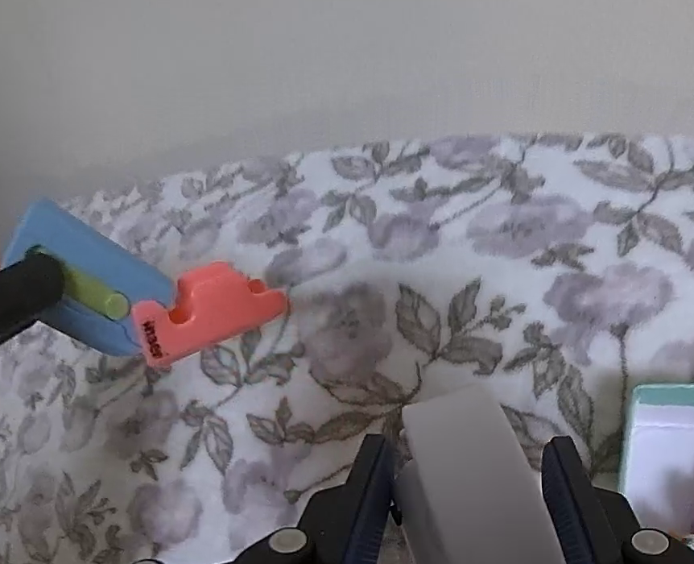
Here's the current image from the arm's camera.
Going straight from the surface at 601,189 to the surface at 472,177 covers 9.6cm.
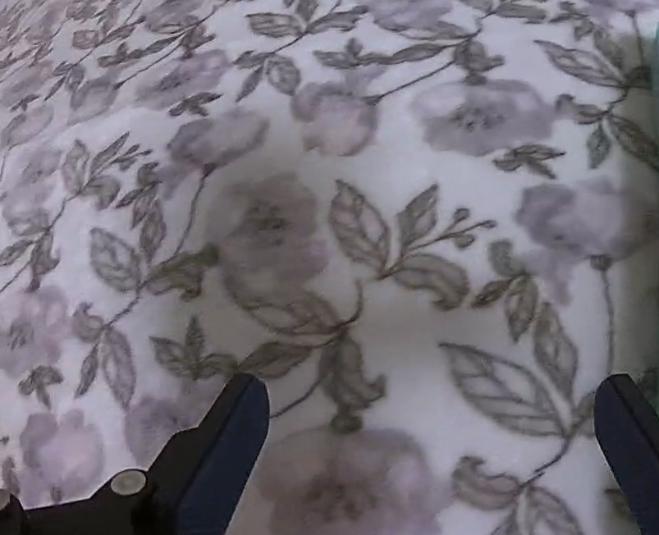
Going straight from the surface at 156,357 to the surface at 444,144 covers 17.9cm.
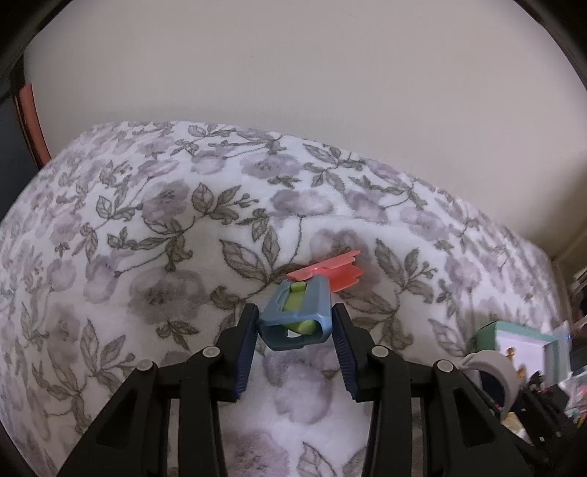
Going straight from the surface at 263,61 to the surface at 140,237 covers 30.3cm.
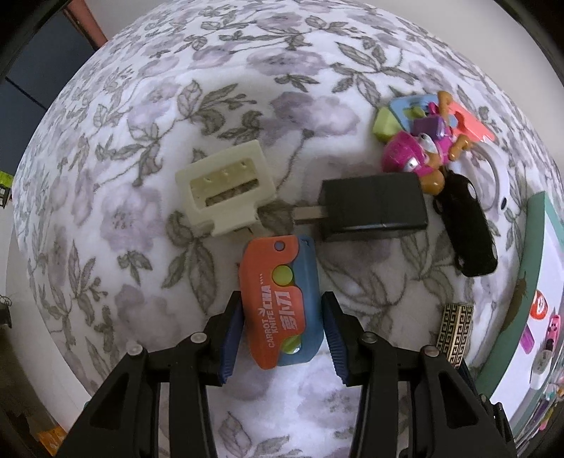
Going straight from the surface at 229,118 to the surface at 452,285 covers 20.6cm.
